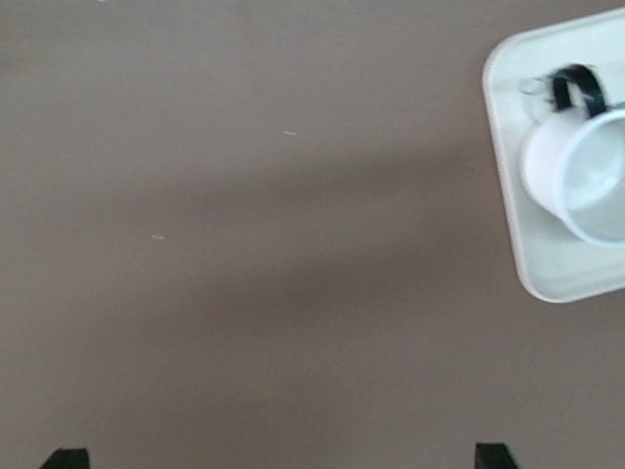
Can you tell how far the point at (210, 340) is from the camera? Roughly is fine. -> 0.54 m
Find the cup. Give the pixel, then the depth in m. -> (609, 173), 0.51 m
Please report the distance between the lens and the point at (256, 44). Roughly is fine. -> 0.48 m
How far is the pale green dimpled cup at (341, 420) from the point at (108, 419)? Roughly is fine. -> This image doesn't seem to have a pale green dimpled cup in it.
